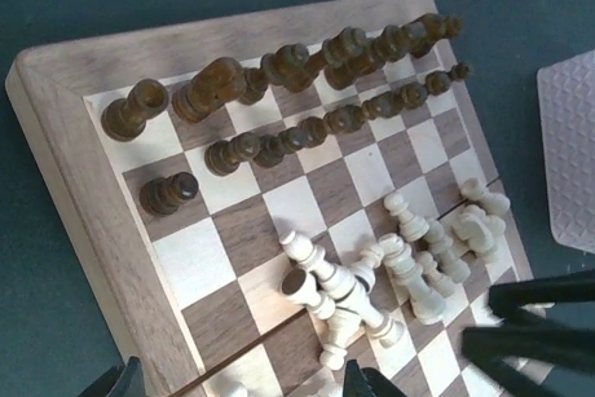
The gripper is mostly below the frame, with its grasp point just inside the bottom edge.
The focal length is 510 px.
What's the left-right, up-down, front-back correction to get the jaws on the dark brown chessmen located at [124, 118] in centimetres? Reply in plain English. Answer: 4.7 centimeters to the left, 2.3 centimeters up and 11.6 centimeters forward in the gripper frame.
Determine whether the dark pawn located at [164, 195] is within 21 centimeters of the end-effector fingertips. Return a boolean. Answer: true
